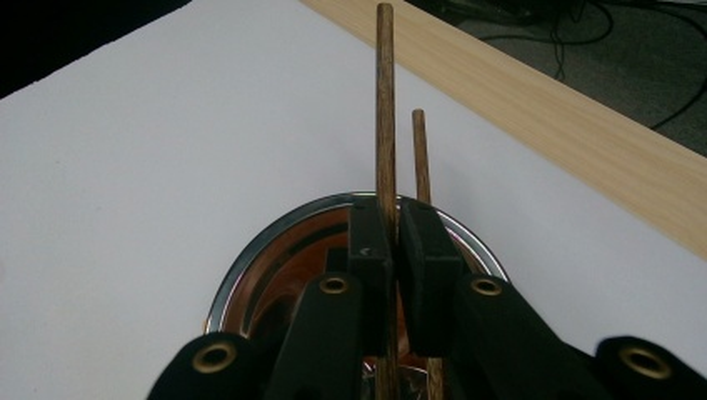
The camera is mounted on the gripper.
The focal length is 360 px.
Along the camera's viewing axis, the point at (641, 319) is 197 mm out.
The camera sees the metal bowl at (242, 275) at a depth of 173 mm.
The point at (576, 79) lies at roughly 1272 mm from the camera.
